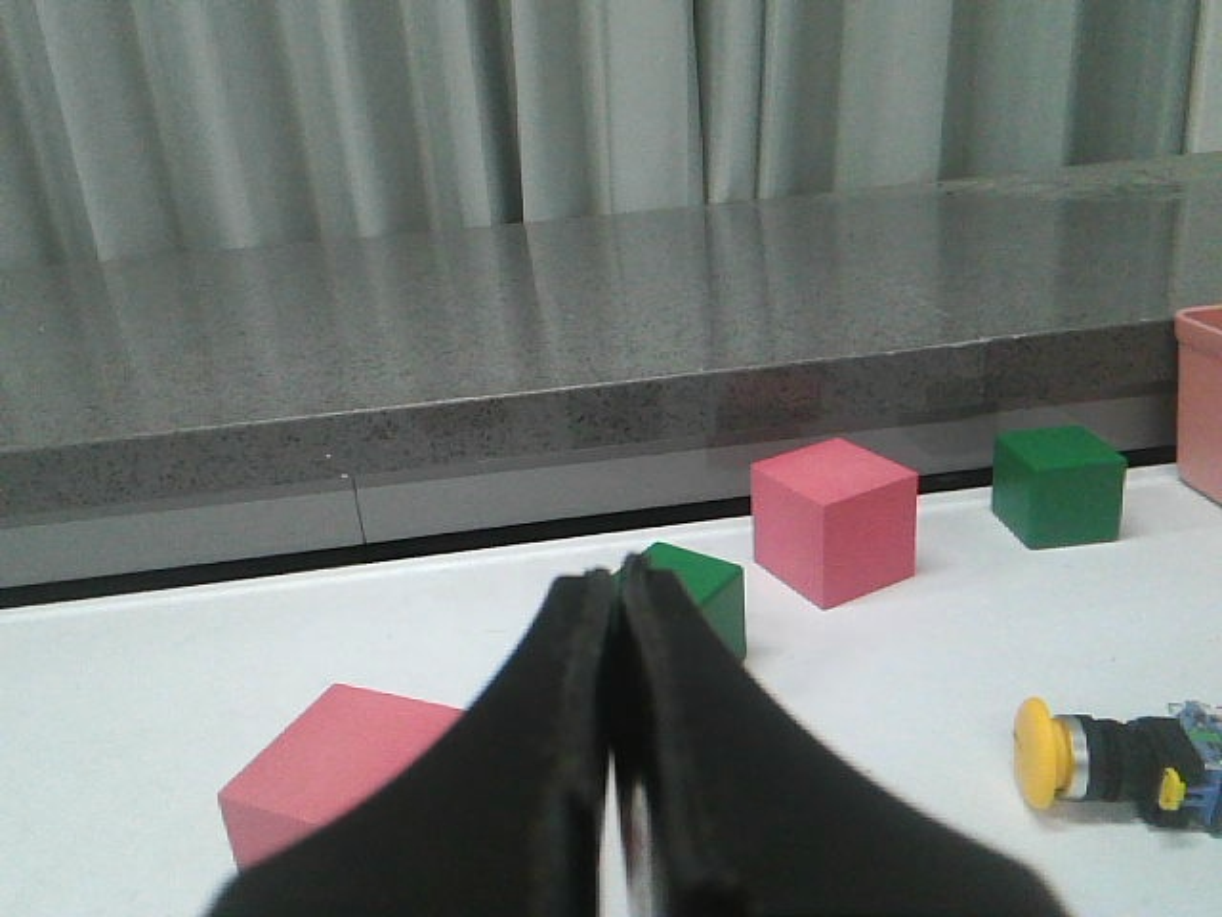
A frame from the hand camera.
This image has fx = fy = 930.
Width-wise, the pink cube at (x=833, y=505) comes in at 8.1cm.
Looking through the camera, the pink bin at (x=1194, y=390) is about 53.1cm away.
